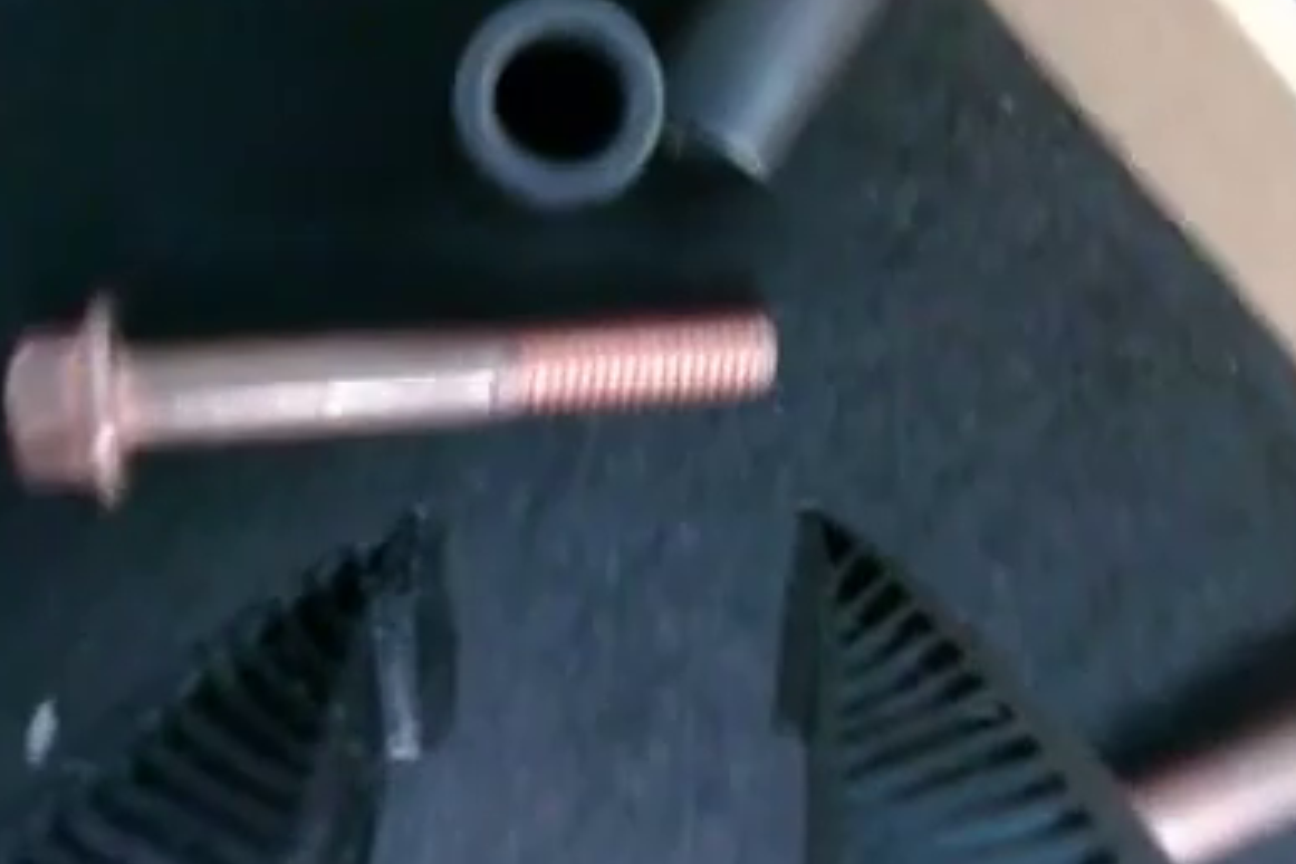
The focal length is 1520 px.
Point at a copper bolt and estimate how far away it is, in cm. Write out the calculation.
Location: (92, 396)
Endpoints: (4, 398), (624, 410)
Apparent size = √((624 − 4)² + (410 − 398)²) = 620 px
True size ≈ 6.6 cm
Distance from the camera = focal length × true size / apparent size = 1520 × 6.6 / 620 = 16.2 cm
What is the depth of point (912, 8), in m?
0.176
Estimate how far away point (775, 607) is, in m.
0.173
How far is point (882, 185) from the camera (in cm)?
17.6
